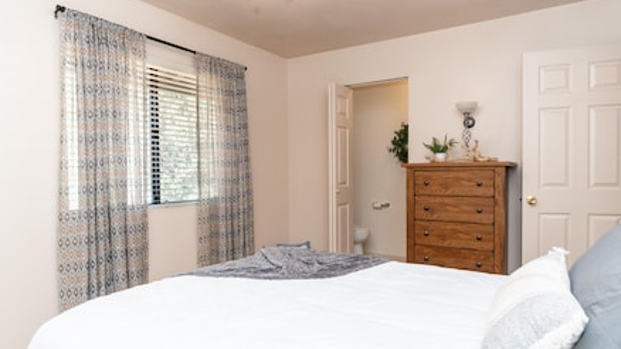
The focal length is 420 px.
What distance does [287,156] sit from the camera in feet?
16.2

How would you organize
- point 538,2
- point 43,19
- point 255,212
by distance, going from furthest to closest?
point 255,212 → point 538,2 → point 43,19

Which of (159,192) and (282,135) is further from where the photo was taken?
(282,135)

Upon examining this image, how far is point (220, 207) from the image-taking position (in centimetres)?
384

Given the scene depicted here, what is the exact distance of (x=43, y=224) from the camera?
2.73 metres

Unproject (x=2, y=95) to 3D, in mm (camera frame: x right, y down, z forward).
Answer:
(-1808, -461, 2566)

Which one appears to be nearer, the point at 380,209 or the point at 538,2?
the point at 538,2

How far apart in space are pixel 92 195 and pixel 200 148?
106cm

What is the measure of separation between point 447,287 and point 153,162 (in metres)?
2.55

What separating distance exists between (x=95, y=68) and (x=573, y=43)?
363 centimetres

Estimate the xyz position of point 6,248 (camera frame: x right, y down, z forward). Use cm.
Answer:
(-180, 44, 256)

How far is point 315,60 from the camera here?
4748mm

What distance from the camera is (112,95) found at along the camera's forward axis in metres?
2.99

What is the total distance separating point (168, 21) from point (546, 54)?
3042 mm

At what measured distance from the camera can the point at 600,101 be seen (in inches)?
117

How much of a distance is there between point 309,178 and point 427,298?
3.29m

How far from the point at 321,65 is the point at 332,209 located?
1.65 meters

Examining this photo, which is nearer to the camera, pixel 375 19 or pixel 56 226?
pixel 56 226

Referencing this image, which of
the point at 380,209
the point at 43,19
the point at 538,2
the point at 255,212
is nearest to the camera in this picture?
the point at 43,19

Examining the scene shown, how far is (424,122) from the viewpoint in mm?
4019

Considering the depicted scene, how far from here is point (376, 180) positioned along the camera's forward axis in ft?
18.0

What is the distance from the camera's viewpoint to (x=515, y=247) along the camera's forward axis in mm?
3509

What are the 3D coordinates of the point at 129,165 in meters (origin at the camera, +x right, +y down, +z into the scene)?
(-1.32, -0.07, 3.14)
